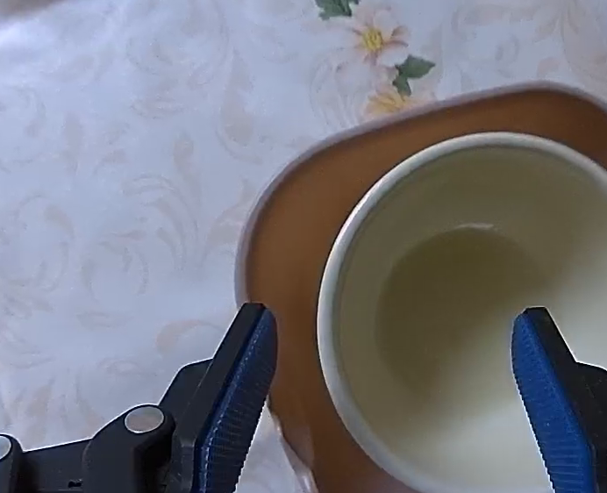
<question>Depth of the point at column 116, row 375 from the viewer?
Options: 0.179 m | 0.358 m</question>
<answer>0.179 m</answer>
<question>Estimate the camera's range to the point at column 170, row 103.
Options: 0.110 m | 0.197 m</question>
<answer>0.197 m</answer>
<question>What's the distance to the point at column 573, row 403 from the camera position?
Options: 0.037 m | 0.074 m</question>
<answer>0.074 m</answer>
<question>So how far is the point at column 573, row 403 from the point at column 170, row 103?
Options: 0.266 m | 0.173 m</question>
<answer>0.173 m</answer>
<question>Which one is closer to the lens, the point at column 136, row 425 or the point at column 141, row 297, in this image?
Options: the point at column 141, row 297 | the point at column 136, row 425</question>
<answer>the point at column 136, row 425</answer>
<question>What distance separates the point at column 185, row 335 from the camera?
Options: 0.181 m | 0.315 m | 0.547 m</question>
<answer>0.181 m</answer>
<question>Could you check if the point at column 317, row 54 is closer to the camera than 0.08 m?
Options: No | Yes</question>
<answer>No</answer>
